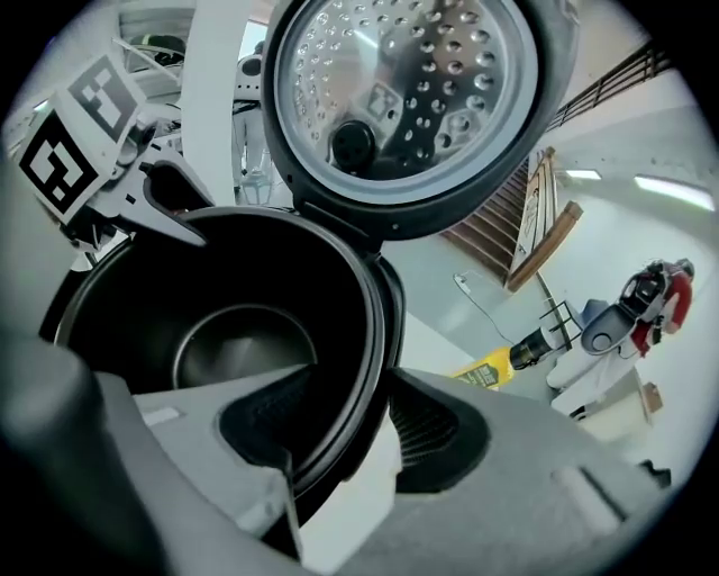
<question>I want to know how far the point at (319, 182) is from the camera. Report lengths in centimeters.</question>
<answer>16.5 centimeters.</answer>
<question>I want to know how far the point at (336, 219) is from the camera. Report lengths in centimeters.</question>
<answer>17.6 centimeters.</answer>
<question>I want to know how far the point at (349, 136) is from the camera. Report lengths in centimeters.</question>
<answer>12.3 centimeters.</answer>
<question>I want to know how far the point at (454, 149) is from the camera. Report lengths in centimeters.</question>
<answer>8.8 centimeters.</answer>
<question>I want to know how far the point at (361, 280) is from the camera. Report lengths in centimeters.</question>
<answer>13.0 centimeters.</answer>
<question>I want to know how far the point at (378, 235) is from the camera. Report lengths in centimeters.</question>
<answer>15.9 centimeters.</answer>
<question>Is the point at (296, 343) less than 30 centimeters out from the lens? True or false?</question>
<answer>True.</answer>
